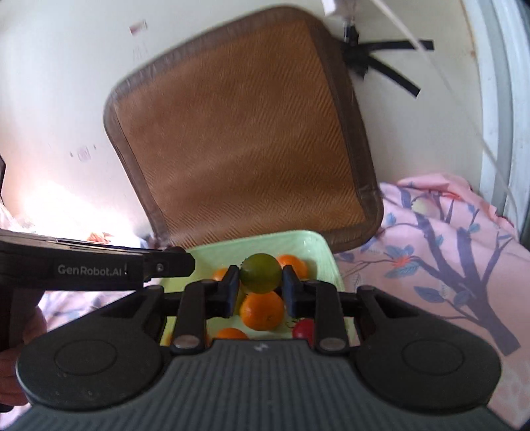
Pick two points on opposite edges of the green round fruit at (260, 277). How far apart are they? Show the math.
True size ≈ 2.4 cm
Edges: (260, 253), (260, 293)
Size in pixels = 293 - 253 = 40 px
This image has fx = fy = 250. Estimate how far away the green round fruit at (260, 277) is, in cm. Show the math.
Depth = focal length × true size / size in pixels = 250 × 2.4 / 40 = 15.0 cm
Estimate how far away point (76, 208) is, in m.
0.46
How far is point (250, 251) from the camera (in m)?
0.28
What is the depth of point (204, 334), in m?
0.06
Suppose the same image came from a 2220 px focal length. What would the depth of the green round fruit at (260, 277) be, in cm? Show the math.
Depth = focal length × true size / size in pixels = 2220 × 2.4 / 40 = 133.2 cm
